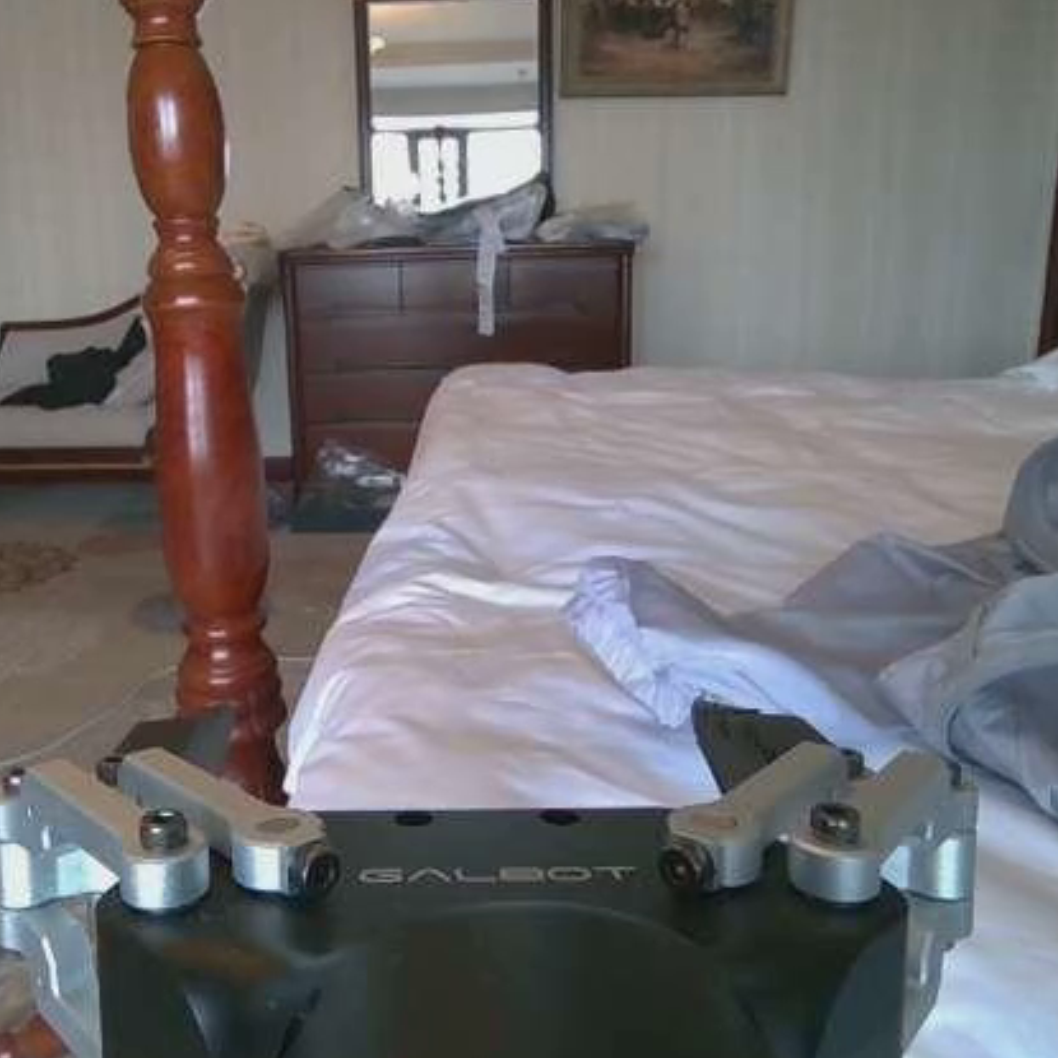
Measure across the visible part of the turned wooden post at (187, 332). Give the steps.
Physical size ≈ 7.3 cm
Edges: (154, 336), (240, 328)
Size in pixels = √((240 - 154)² + (336 - 328)²) = 86 px
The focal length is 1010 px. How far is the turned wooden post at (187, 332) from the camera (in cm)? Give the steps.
Distance = focal length × physical size / size in pixels = 1010 × 7.3 / 86 = 85.7 cm
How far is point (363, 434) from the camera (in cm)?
346.6
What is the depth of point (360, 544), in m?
3.07
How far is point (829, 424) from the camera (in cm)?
135.0
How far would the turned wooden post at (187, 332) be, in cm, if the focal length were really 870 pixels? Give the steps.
Distance = focal length × physical size / size in pixels = 870 × 7.3 / 86 = 73.8 cm
